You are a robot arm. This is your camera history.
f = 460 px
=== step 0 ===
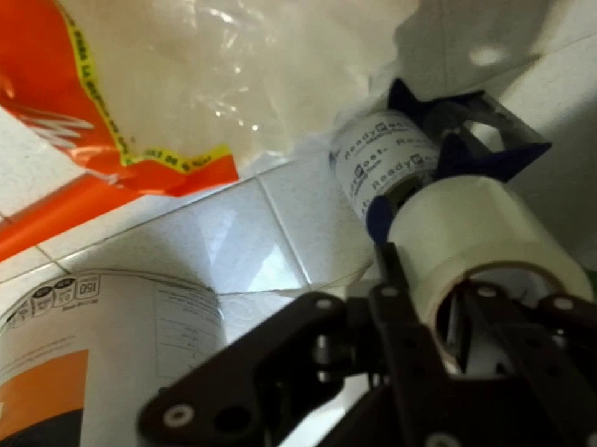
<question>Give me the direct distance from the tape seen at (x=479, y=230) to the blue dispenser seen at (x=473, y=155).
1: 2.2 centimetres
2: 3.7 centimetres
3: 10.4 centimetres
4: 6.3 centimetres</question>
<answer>4</answer>
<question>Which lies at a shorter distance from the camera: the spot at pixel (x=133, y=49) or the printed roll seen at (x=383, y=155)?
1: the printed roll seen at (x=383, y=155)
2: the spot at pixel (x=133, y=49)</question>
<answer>2</answer>
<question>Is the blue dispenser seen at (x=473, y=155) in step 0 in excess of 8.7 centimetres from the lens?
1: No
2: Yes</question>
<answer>2</answer>
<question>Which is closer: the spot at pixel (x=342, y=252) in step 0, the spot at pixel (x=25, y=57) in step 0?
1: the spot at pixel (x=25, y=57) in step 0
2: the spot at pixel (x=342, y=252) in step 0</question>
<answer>1</answer>
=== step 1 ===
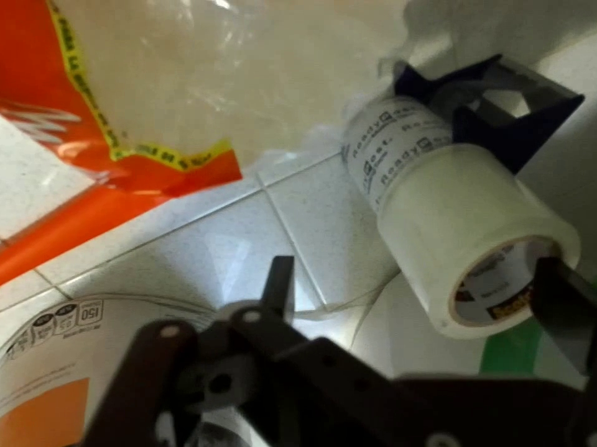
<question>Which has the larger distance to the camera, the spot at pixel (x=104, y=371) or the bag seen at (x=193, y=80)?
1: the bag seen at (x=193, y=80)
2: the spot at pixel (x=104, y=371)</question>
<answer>2</answer>
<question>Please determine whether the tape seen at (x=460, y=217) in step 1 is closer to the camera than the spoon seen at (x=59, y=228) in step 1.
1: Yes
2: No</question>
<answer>1</answer>
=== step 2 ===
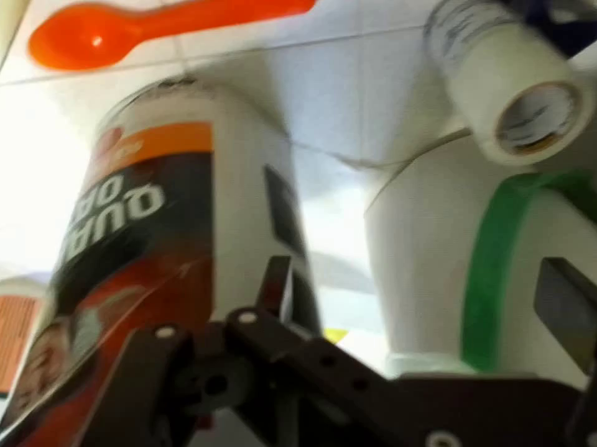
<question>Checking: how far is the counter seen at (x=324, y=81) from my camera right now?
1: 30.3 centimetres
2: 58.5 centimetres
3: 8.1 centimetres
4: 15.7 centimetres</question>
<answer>1</answer>
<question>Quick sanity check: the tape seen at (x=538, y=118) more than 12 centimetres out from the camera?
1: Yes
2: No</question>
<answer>1</answer>
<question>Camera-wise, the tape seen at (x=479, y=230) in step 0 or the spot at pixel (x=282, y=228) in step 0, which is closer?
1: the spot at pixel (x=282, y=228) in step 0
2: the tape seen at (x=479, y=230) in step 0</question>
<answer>2</answer>
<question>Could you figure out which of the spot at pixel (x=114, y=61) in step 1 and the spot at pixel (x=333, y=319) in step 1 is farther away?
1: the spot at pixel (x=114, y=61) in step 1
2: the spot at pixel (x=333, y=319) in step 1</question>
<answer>2</answer>
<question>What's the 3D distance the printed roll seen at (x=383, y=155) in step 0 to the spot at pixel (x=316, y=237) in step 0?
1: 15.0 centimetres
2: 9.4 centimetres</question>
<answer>2</answer>
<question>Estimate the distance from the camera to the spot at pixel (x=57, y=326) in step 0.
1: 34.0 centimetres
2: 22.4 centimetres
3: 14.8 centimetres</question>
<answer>2</answer>
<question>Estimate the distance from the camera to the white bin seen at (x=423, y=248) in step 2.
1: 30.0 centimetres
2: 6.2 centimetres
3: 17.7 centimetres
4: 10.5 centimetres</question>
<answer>1</answer>
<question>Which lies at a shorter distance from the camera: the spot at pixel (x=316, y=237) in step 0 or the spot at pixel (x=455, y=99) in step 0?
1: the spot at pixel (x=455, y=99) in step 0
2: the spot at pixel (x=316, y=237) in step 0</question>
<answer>1</answer>
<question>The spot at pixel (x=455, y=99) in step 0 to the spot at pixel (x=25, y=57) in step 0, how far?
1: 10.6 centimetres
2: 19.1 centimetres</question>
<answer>2</answer>
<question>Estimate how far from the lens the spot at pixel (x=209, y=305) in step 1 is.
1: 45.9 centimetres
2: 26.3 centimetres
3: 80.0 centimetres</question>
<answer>2</answer>
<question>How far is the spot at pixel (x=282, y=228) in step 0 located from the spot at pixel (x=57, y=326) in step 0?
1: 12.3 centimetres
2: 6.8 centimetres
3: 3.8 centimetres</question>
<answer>1</answer>
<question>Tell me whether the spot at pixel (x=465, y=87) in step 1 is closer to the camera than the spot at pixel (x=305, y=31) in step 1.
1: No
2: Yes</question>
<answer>1</answer>
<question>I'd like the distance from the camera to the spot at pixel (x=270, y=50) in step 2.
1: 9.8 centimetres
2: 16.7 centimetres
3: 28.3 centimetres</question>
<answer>3</answer>
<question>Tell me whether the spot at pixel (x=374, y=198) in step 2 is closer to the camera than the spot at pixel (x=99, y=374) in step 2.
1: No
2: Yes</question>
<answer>1</answer>
